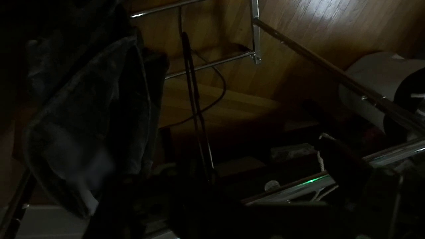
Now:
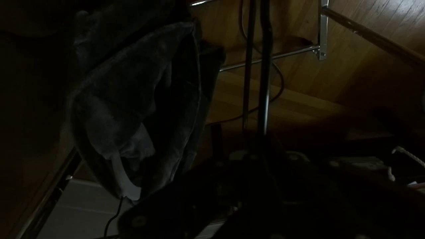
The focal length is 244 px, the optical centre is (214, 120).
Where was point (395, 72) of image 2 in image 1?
[315, 70]
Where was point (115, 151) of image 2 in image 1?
[79, 173]
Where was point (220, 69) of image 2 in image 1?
[166, 77]
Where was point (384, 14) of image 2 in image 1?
[303, 22]
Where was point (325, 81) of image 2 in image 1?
[261, 81]
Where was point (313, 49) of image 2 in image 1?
[250, 55]
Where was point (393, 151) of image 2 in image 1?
[320, 137]
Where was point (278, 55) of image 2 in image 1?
[219, 62]
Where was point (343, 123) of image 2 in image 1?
[279, 117]
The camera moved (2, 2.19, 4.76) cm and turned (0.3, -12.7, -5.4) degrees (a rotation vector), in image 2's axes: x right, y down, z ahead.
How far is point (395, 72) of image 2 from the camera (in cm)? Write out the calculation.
In image 1: (315, 70)
Lens distortion: small
With the camera's turn undone = (315, 70) rotated by (-0.3, 12.7, 5.4) degrees = (391, 79)
Disparity in y = 79 - 72 = 7 px, too small to triangulate
Depth by eye ~ 112.0 cm
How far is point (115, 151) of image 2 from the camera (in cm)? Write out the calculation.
In image 1: (79, 173)
Lens distortion: small
With the camera's turn undone = (79, 173) rotated by (-0.3, 12.7, 5.4) degrees = (139, 160)
Disparity in x = 139 - 115 = 24 px
Pixels from centre = 139 - 214 = -75 px
Depth = (focal length * move right - pixels from centre * move ahead) / disparity = (244 * 2 - (-75) * 4.76) / 24 = (488 - (-357)) / 24 = 845 / 24 = 35.2 cm
